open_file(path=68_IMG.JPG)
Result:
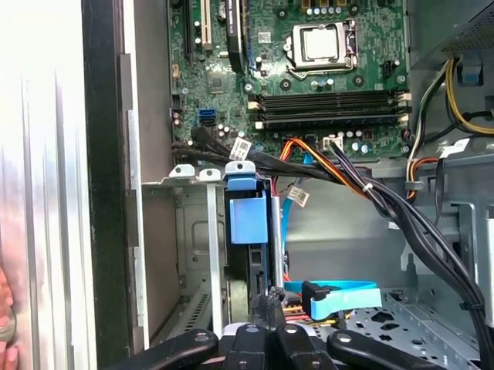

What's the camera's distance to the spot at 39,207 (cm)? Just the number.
34.3
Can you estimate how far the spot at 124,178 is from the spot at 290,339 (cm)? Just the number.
11.6
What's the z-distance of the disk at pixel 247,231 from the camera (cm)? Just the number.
17.7
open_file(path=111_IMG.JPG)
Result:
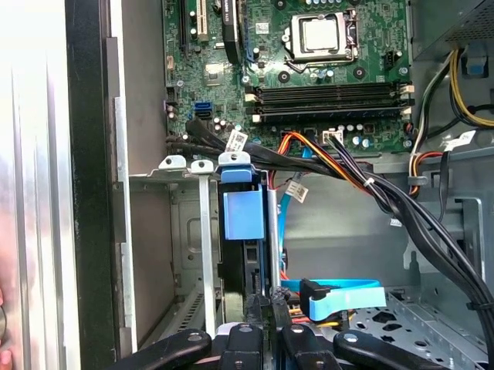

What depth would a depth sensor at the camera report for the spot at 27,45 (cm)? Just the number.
33.4
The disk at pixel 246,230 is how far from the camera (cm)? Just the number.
16.7
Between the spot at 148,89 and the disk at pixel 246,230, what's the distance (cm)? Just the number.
16.6
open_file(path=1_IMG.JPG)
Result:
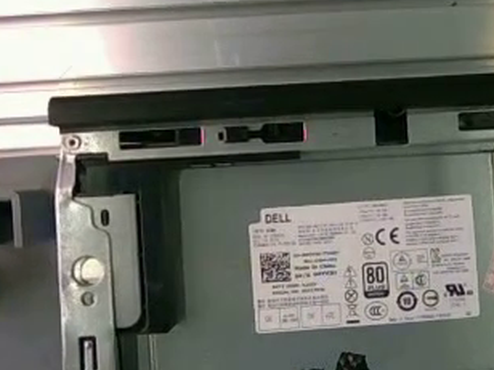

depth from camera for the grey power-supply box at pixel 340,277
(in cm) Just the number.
21.7
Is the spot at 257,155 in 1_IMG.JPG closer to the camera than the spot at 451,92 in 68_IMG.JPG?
Yes
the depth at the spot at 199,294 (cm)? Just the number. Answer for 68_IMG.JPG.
31.0
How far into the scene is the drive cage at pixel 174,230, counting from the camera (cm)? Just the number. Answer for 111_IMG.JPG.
32.1
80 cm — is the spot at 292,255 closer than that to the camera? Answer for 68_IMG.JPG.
Yes
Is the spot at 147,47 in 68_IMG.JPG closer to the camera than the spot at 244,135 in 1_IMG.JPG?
No
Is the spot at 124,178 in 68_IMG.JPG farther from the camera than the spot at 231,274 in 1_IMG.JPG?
No
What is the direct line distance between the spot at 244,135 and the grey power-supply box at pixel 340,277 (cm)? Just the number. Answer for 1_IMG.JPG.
5.9
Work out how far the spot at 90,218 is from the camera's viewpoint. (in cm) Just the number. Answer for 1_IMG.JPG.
20.7
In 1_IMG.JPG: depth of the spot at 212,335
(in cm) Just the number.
21.9
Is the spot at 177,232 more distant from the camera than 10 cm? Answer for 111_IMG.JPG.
Yes
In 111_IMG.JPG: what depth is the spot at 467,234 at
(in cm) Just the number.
29.2
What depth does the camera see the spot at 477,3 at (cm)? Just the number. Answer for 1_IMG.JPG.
36.8
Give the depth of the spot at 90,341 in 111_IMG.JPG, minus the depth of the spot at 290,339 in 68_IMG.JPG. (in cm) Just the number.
4.7
